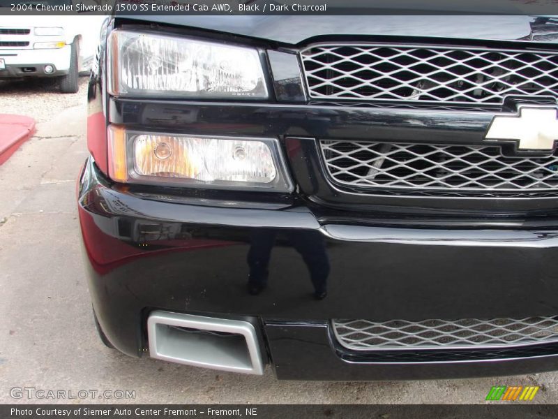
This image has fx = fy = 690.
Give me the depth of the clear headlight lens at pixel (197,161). 1.75 metres
